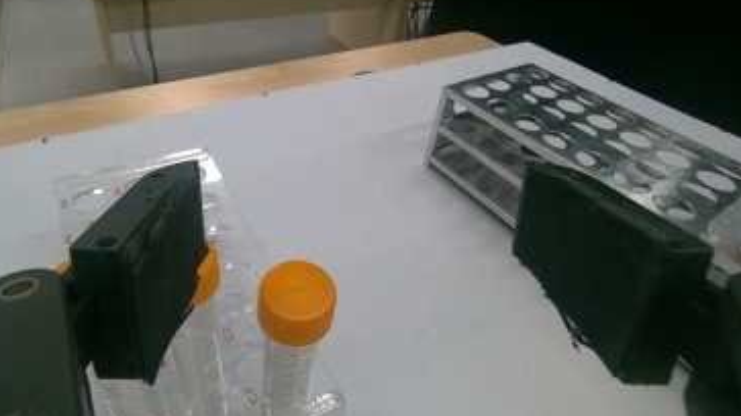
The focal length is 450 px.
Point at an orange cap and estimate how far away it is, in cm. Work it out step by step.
Pixel: (297, 296)
Endpoints: (297, 262), (297, 345)
Apparent size = 345 − 262 = 83 px
Physical size ≈ 2.2 cm
Depth = focal length × physical size / apparent size = 450 × 2.2 / 83 = 11.9 cm
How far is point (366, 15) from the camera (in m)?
1.904
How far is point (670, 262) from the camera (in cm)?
6.4
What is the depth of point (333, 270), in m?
0.278
